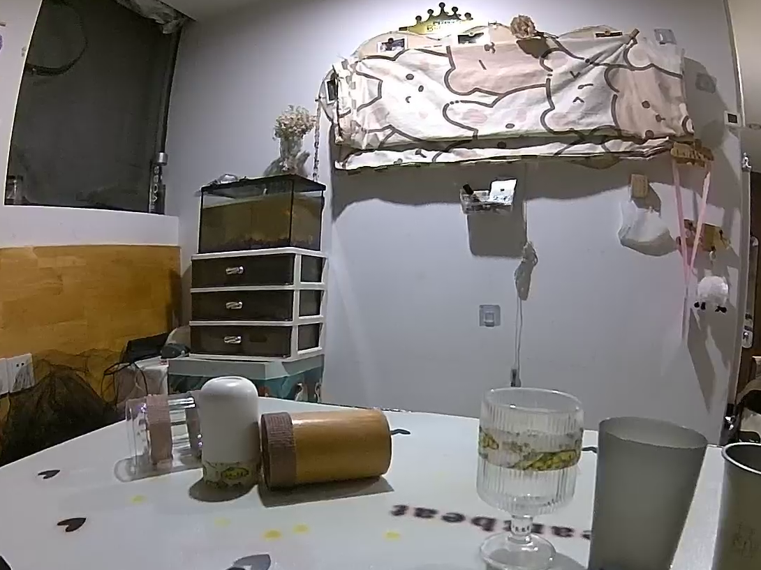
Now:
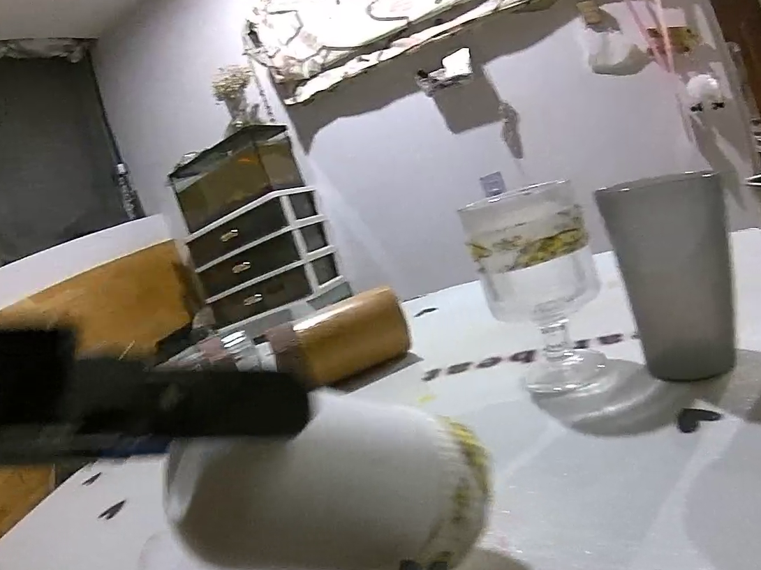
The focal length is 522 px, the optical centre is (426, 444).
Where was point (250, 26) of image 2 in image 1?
[333, 75]
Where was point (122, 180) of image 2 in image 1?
[157, 169]
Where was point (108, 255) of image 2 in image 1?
[117, 237]
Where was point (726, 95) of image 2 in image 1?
[731, 302]
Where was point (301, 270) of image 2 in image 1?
[287, 331]
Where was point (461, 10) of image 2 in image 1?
[527, 142]
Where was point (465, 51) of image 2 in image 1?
[513, 183]
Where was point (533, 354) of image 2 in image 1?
[493, 523]
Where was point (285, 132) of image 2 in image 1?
[322, 191]
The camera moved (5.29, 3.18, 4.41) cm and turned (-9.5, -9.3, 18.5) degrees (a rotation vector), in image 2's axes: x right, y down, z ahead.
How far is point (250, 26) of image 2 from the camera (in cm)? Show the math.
Same point in image 1: (333, 75)
Lens distortion: too large to triangulate
Estimated depth: about 102.4 cm
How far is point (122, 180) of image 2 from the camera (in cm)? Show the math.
Same point in image 1: (157, 169)
Lens distortion: too large to triangulate
Estimated depth: about 133.5 cm
